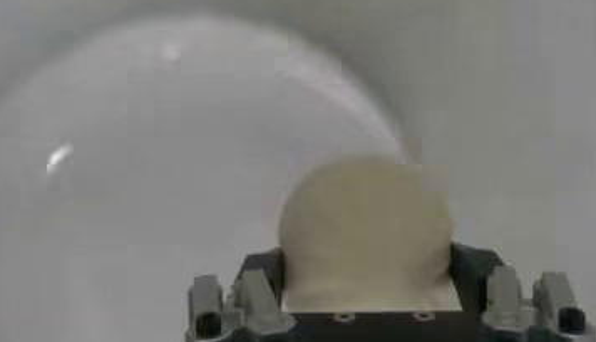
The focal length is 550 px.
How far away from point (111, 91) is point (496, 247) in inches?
12.76

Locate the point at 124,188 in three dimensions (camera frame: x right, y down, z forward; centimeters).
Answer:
(-11.5, 1.1, 38.3)

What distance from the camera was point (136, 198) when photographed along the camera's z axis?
15.16 inches

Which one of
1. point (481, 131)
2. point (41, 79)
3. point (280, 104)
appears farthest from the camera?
point (481, 131)

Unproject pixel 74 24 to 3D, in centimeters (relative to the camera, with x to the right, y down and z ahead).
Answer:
(-15.0, -9.9, 37.8)

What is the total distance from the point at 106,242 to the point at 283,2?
0.690 feet

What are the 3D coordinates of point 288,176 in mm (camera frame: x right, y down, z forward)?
(-6, 4, 409)

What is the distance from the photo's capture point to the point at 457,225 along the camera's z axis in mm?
448

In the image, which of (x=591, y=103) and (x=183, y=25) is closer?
(x=183, y=25)

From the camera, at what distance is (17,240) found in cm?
36.4

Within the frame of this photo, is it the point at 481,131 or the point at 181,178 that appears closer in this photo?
the point at 181,178

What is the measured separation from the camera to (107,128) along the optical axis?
1.231 ft

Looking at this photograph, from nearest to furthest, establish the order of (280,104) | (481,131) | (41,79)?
1. (41,79)
2. (280,104)
3. (481,131)

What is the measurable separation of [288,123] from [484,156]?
0.565 ft

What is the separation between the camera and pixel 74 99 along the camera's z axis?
0.363 meters

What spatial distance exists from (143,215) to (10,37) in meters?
0.144

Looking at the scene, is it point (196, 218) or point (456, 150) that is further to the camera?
point (456, 150)

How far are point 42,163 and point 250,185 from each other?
13.5 cm

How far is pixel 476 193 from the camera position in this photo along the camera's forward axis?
45.2 cm

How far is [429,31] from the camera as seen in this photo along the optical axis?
439mm

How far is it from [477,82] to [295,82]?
163mm

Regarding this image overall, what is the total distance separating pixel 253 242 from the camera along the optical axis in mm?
406

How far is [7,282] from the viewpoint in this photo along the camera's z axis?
364mm
